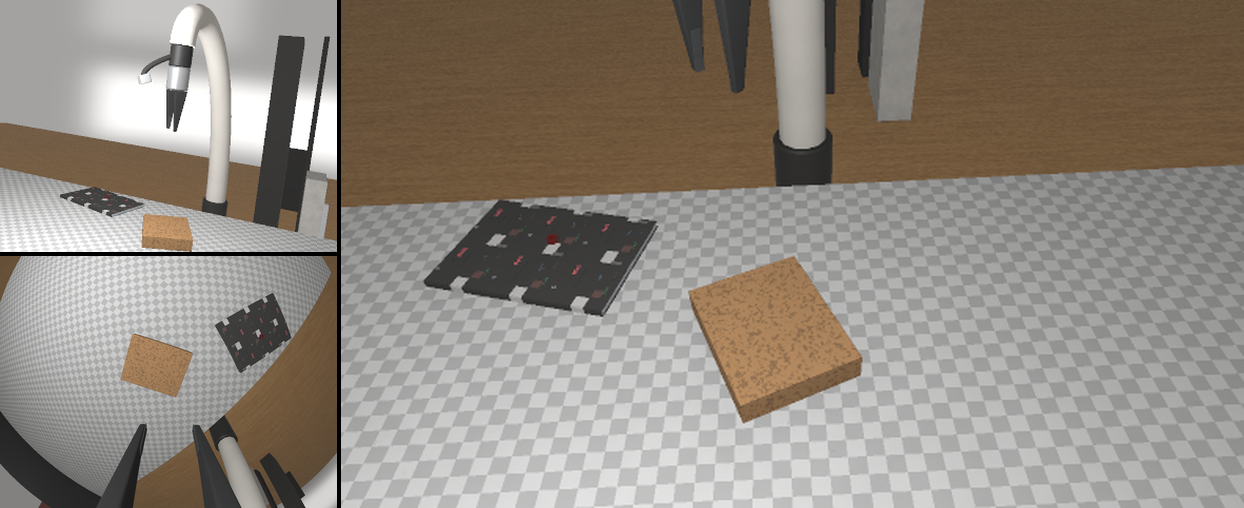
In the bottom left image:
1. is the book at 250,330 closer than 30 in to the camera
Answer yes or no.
Yes
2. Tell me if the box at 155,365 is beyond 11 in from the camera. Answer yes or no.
Yes
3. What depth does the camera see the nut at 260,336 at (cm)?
~36.7 cm
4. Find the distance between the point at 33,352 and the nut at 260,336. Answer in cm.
~78.2 cm
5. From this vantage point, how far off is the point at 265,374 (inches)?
~42.3 in
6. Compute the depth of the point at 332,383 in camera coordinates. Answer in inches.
~42.8 in
